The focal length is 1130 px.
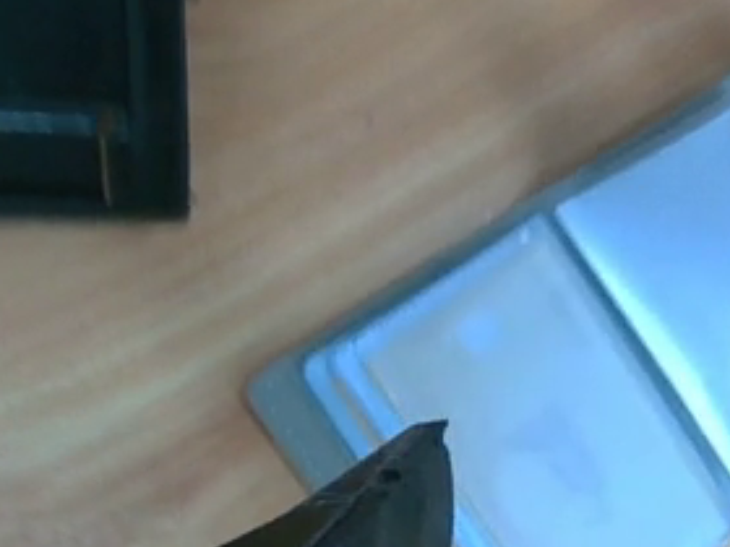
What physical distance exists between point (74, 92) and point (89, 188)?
4.0 cm

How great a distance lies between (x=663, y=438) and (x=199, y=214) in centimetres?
12.3

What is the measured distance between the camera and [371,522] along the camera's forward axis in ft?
0.367

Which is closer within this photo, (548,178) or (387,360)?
(387,360)

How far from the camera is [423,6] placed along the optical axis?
29.1 centimetres

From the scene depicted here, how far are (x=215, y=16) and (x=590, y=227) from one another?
3.96 inches

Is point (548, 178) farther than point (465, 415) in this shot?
Yes

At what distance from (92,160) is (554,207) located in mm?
105

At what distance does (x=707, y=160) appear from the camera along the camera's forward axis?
9.82 inches

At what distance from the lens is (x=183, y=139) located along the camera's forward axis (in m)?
0.234

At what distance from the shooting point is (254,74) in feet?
0.932

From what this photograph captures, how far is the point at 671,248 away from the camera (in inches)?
10.61

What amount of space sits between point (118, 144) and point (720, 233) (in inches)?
5.12

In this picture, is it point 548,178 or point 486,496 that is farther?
point 548,178

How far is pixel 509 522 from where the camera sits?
0.882ft

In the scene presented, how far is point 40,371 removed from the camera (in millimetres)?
272

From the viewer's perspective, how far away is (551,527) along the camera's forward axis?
0.269 metres

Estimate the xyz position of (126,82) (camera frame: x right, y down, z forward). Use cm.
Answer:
(-4.1, -3.5, 22.8)

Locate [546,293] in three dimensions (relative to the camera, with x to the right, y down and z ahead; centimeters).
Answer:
(4.4, 0.5, 27.4)

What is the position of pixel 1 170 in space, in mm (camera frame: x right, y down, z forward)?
(-66, -19, 240)

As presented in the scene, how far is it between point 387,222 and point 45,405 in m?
0.085
